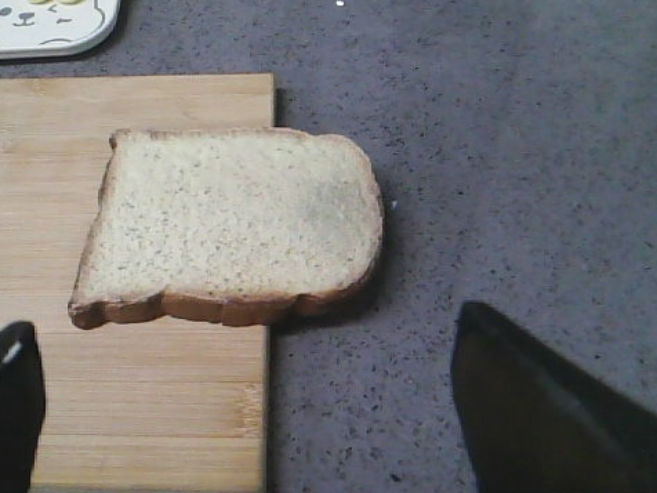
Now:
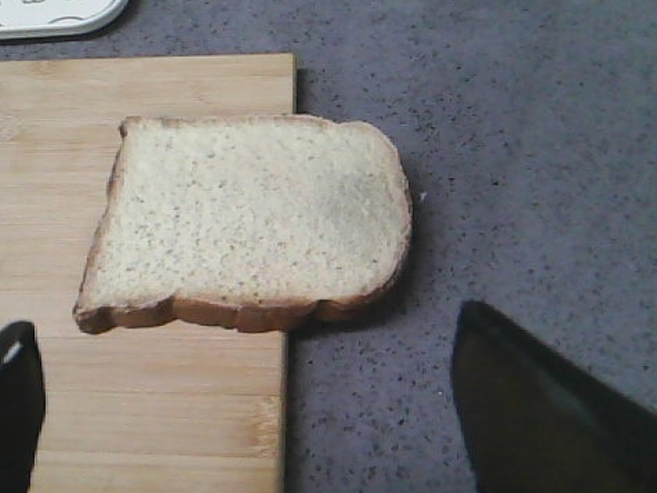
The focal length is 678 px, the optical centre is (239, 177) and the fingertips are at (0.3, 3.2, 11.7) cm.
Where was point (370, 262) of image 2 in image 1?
[345, 260]
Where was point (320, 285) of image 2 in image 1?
[300, 281]
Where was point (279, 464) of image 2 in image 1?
[262, 444]
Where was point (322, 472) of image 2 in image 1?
[302, 454]
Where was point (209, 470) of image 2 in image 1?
[196, 450]
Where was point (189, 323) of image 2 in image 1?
[178, 319]
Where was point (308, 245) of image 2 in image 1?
[288, 245]
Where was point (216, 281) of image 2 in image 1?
[202, 277]
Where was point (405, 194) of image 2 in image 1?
[377, 199]
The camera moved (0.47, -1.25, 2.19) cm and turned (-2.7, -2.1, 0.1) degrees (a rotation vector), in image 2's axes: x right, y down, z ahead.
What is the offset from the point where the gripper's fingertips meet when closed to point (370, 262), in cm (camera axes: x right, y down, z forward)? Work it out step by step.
In image 1: (345, 260)
Lens distortion: small
Corrected for the turn = (345, 260) rotated by (2.7, 2.1, -0.1) degrees = (370, 228)
Parallax in y = 228 - 262 = -34 px
Pixels from centre = 228 - 177 = 51 px
Depth = (focal length * move down - pixels from centre * move ahead) / parallax = (678 * (-1.25) - 51 * 2.19) / (-34) = (-847.5 - 111.69) / (-34) = -959.19 / (-34) = 28.2 cm
Right of the camera = (x - centre x) * depth / focal length = (370 - 239) * 28.2 / 678 = 5.4 cm
Down from the camera = (y - centre y) * depth / focal length = (262 - 177) * 28.2 / 678 = 3.5 cm
From the fingertips = (right, down, depth) - fingertips = (5.4, 3.5, 28.2) - (0.3, 3.2, 11.7) = (5.1, 0.3, 16.5) cm
Between the fingers? no
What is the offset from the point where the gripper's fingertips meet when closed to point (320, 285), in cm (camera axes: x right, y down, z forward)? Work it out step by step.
In image 1: (300, 281)
Lens distortion: small
Corrected for the turn = (300, 281) rotated by (2.7, 2.1, -0.1) degrees = (325, 249)
Parallax in y = 249 - 285 = -36 px
Pixels from centre = 249 - 177 = 72 px
Depth = (focal length * move down - pixels from centre * move ahead) / parallax = (678 * (-1.25) - 72 * 2.19) / (-36) = (-847.5 - 157.68) / (-36) = -1005.18 / (-36) = 27.9 cm
Right of the camera = (x - centre x) * depth / focal length = (320 - 239) * 27.9 / 678 = 3.3 cm
Down from the camera = (y - centre y) * depth / focal length = (285 - 177) * 27.9 / 678 = 4.4 cm
From the fingertips = (right, down, depth) - fingertips = (3.3, 4.4, 27.9) - (0.3, 3.2, 11.7) = (3.0, 1.2, 16.2) cm
Between the fingers? no
